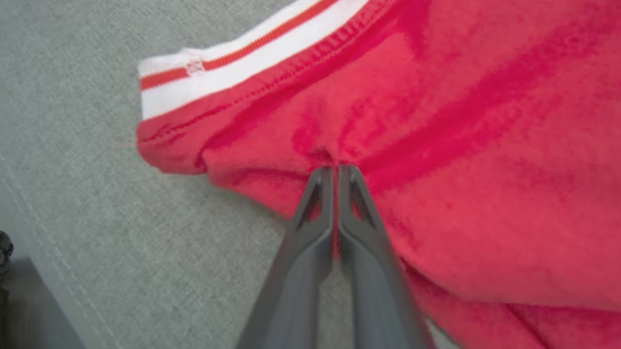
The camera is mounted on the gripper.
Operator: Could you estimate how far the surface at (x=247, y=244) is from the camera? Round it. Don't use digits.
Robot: twelve centimetres
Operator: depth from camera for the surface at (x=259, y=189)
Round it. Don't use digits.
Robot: eleven centimetres
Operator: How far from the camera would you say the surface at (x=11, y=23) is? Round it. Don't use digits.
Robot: seventeen centimetres
